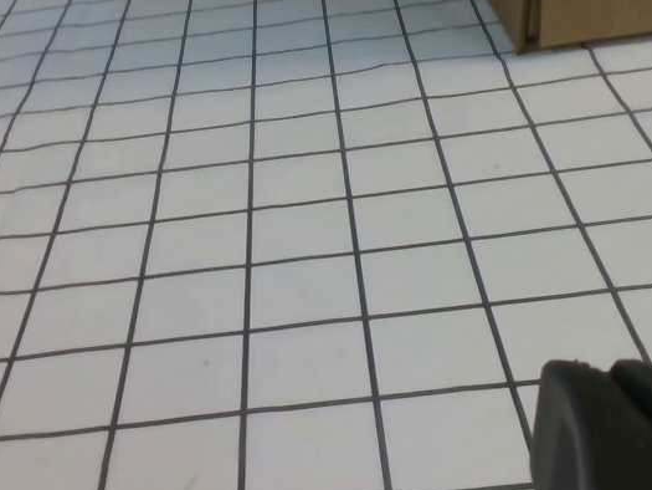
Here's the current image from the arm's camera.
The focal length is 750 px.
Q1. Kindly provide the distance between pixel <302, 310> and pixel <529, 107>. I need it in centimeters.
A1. around 17.1 centimeters

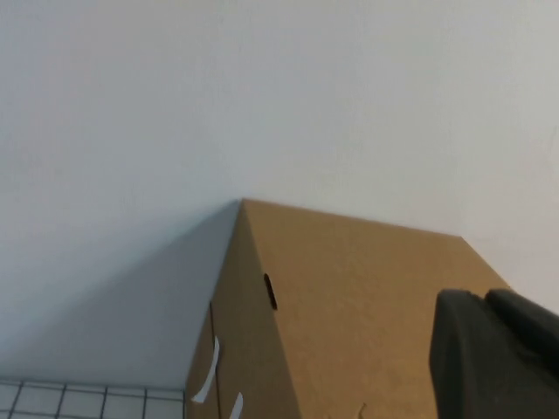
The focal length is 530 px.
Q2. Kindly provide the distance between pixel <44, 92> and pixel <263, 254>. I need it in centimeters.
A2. around 23.6 centimeters

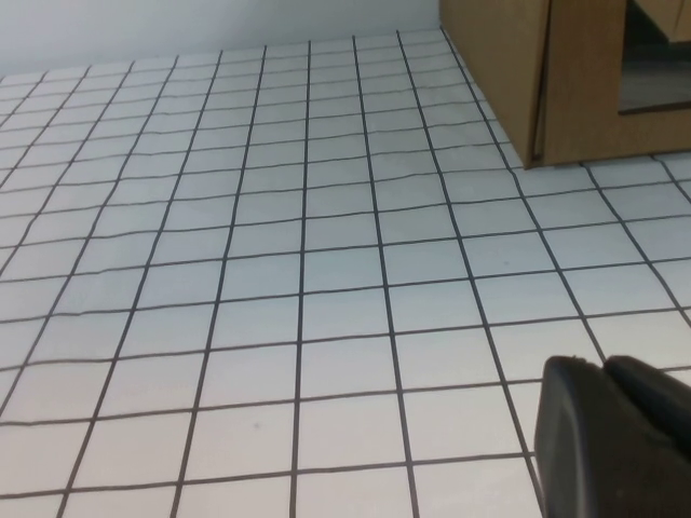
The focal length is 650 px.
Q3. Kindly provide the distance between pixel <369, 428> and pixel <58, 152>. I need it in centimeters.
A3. around 38.5 centimeters

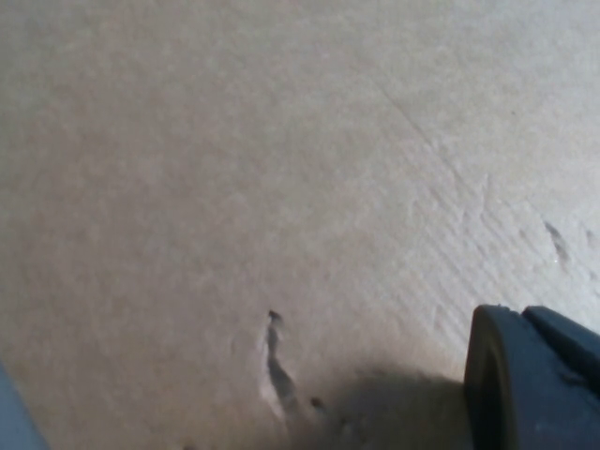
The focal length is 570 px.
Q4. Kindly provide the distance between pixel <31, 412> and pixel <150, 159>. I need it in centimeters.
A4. around 4.6 centimeters

